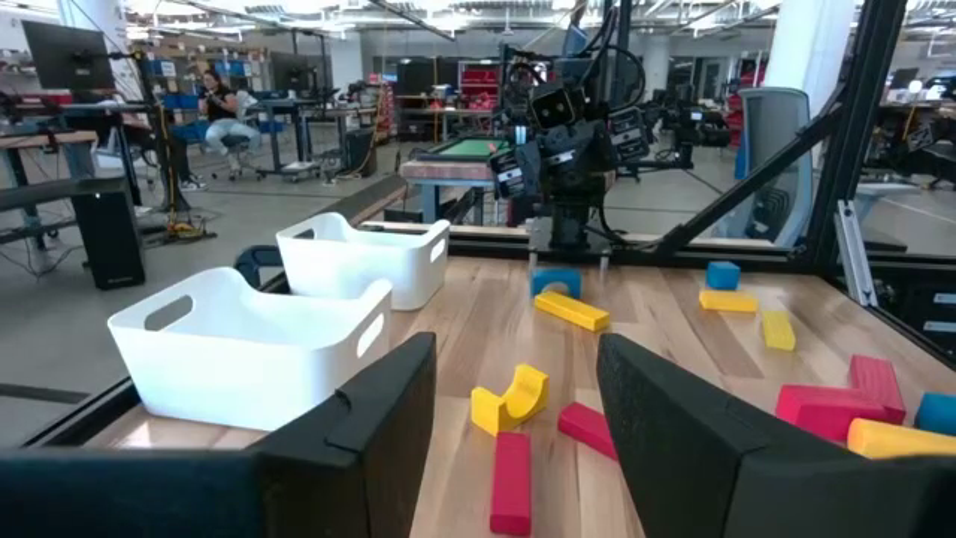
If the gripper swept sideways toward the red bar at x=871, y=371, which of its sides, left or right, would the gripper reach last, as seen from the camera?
Right.
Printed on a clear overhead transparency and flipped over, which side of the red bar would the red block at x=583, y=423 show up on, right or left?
Right.
